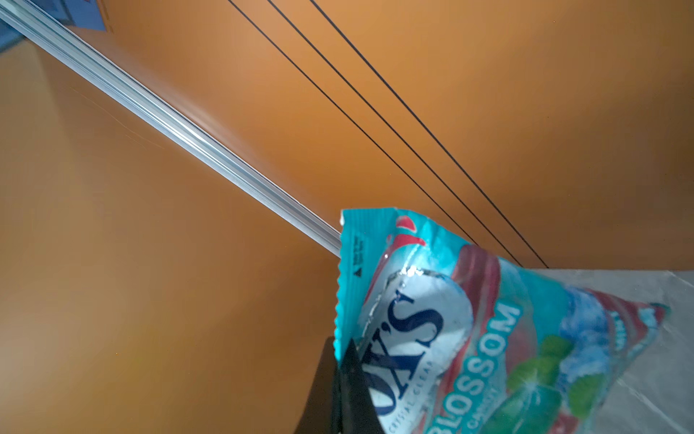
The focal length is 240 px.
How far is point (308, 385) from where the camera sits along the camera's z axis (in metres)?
0.588

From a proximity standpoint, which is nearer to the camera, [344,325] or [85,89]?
[344,325]

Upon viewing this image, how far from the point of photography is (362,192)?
457mm

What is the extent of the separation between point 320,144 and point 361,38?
179 millimetres

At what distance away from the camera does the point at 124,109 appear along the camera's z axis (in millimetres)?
495

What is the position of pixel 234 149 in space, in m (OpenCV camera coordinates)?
(-0.233, -0.126, 0.542)

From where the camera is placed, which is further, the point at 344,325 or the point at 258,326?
the point at 258,326

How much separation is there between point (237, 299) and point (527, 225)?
1.823 feet

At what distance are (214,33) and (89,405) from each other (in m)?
0.584

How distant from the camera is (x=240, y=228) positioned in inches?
22.43

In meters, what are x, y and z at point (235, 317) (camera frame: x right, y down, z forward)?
(-0.227, 0.220, 0.535)

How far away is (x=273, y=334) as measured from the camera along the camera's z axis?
1.868ft

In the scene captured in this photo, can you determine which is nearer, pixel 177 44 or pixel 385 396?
pixel 385 396

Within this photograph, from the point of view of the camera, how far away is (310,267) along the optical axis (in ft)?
2.106

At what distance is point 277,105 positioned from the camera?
0.366 meters

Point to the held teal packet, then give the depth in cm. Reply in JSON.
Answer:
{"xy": [469, 338], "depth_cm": 9.8}

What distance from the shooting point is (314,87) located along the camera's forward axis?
0.311 meters
